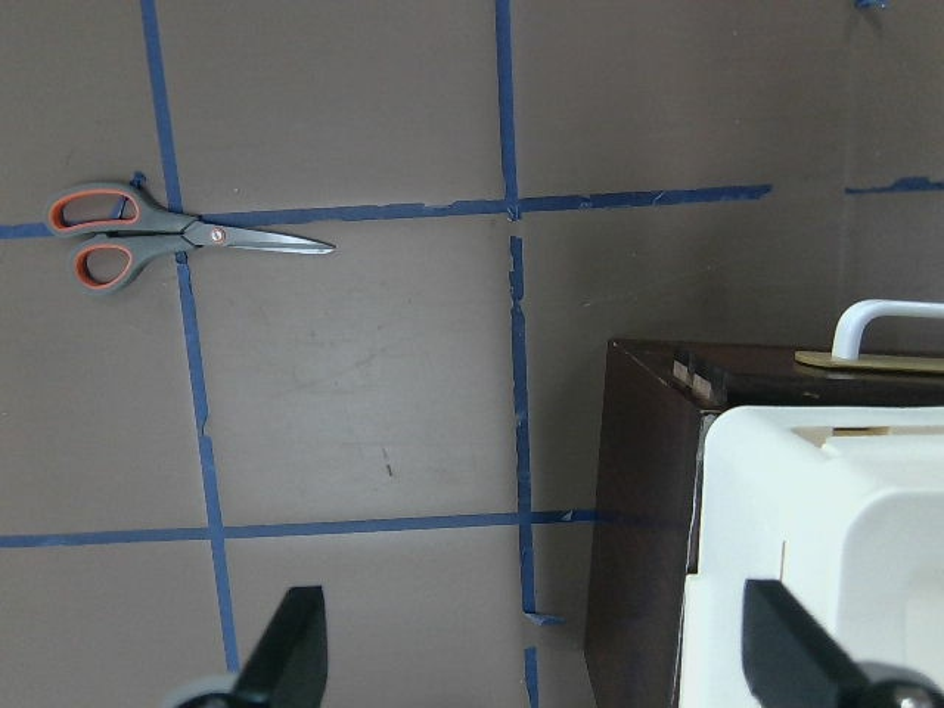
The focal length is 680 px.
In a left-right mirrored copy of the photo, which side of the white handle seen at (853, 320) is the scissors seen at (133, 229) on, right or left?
Right

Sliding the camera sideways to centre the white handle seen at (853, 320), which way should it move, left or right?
Right

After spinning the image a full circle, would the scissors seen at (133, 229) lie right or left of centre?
Left

